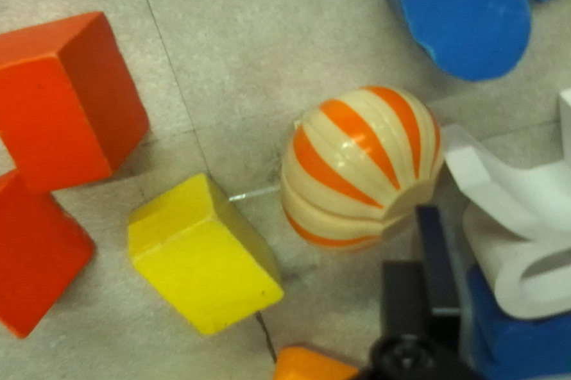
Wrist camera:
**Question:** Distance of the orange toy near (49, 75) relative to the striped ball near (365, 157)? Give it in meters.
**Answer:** 0.088

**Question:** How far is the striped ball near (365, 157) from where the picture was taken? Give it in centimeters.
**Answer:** 19.4

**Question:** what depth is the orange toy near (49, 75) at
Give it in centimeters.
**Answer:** 18.3

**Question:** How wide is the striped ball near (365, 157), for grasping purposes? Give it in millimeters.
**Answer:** 53

